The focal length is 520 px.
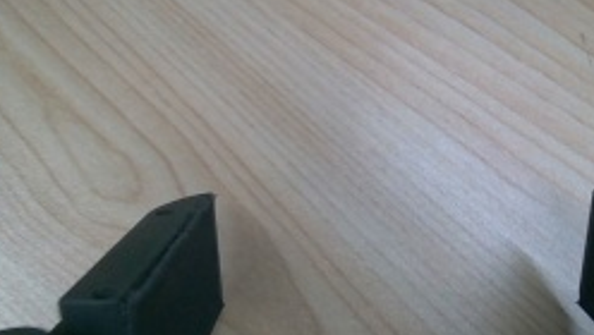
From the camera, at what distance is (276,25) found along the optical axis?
0.133m

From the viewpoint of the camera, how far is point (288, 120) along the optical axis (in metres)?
0.121

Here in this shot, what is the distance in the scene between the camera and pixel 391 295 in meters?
0.103

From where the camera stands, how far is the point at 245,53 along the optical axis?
0.424 ft

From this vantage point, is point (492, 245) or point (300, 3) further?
point (300, 3)

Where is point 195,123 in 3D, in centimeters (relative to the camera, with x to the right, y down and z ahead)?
(-2.3, -1.0, 12.2)

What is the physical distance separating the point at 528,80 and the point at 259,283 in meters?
0.081

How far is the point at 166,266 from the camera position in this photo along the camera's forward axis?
69mm

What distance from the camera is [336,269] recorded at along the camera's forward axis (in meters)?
0.106

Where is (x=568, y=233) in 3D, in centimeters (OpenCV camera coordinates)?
(5.9, 1.4, 10.7)

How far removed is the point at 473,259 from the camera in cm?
10.6

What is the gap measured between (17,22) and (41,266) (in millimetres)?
63

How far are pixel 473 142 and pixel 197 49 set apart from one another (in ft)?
0.228

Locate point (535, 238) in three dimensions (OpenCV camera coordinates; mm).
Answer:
(52, 15, 107)

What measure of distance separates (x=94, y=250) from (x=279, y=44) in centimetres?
6.3

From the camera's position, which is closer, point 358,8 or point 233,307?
point 233,307

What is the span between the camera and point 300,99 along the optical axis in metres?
0.123

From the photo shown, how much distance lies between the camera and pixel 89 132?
12.1 centimetres

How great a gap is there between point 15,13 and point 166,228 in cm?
9.0

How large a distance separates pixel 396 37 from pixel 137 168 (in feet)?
0.227

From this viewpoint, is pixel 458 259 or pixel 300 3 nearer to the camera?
pixel 458 259
